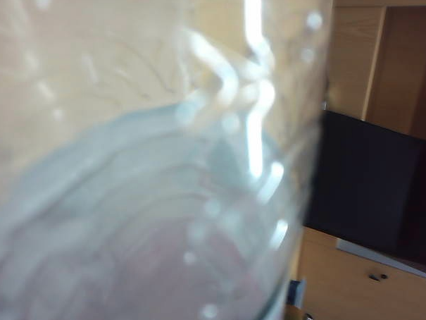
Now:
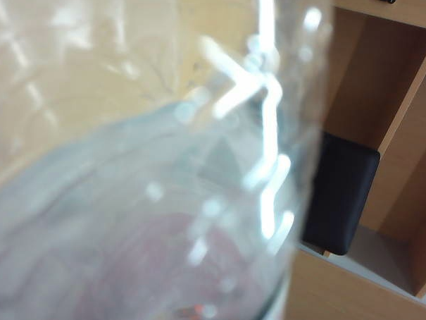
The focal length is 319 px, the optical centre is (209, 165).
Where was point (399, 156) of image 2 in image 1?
out of view
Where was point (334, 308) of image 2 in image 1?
out of view
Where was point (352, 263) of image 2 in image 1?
out of view
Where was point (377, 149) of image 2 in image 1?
out of view
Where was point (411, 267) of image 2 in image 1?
out of view
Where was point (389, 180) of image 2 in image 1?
out of view
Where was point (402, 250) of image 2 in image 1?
out of view
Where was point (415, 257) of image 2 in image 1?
out of view
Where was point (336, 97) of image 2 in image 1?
[418, 98]
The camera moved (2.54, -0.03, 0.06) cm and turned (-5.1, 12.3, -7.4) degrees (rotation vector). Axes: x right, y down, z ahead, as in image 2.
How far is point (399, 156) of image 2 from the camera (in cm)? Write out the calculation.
Match in image 1: out of view, so can't triangulate
Depth ≈ 153.0 cm
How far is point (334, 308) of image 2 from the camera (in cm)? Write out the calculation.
Match in image 1: out of view, so can't triangulate
Depth ≈ 157.2 cm
